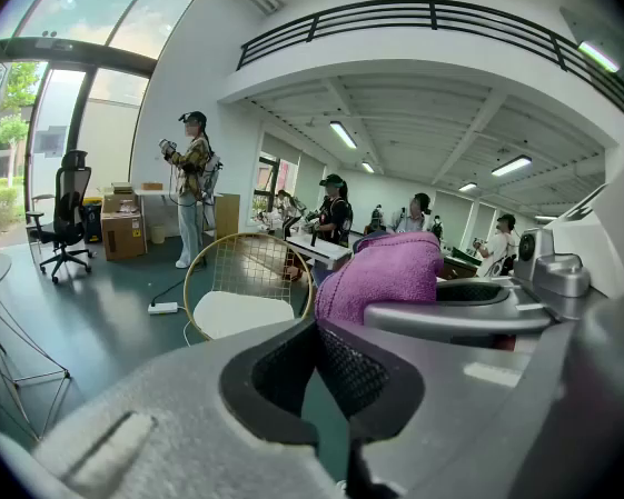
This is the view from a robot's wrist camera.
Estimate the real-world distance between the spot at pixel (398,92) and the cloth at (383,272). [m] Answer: 2.63 metres
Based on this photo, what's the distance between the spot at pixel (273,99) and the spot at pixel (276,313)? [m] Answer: 3.31 metres
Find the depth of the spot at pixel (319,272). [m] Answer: 1.23 metres
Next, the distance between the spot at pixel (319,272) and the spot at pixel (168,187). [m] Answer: 2.45 metres
